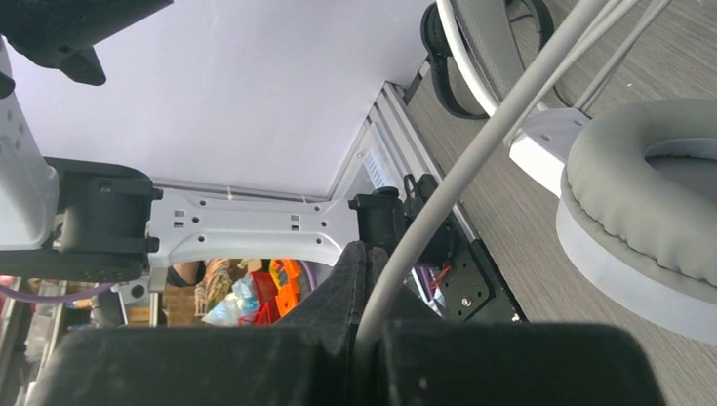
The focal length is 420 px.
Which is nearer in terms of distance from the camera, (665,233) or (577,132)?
(665,233)

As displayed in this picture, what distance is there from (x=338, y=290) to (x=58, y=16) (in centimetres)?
12.3

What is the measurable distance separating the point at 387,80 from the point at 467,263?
370 millimetres

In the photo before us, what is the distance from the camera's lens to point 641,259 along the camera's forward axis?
123mm

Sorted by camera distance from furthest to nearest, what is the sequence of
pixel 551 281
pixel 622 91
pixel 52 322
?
pixel 52 322, pixel 551 281, pixel 622 91

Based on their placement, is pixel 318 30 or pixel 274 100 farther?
pixel 274 100

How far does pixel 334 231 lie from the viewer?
43.4cm

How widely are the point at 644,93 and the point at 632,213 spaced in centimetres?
27.9

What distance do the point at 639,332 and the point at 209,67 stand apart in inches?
23.96

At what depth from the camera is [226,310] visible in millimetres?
3008

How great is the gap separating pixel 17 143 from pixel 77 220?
0.12 meters

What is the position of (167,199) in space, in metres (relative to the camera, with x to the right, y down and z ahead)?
(-0.173, -0.003, 0.388)

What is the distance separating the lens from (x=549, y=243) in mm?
407

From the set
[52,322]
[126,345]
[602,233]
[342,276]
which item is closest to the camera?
[126,345]

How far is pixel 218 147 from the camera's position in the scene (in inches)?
28.52

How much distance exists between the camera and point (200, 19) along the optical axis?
0.57m

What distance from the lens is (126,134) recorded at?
660 millimetres

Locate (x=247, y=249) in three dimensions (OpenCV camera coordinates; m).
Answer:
(-0.107, 0.045, 0.411)

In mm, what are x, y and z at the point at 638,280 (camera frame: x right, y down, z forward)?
(83, 23, 122)

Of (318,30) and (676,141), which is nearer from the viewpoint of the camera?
(676,141)

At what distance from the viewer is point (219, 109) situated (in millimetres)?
674

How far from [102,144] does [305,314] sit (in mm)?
700

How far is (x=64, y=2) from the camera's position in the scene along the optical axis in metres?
0.13
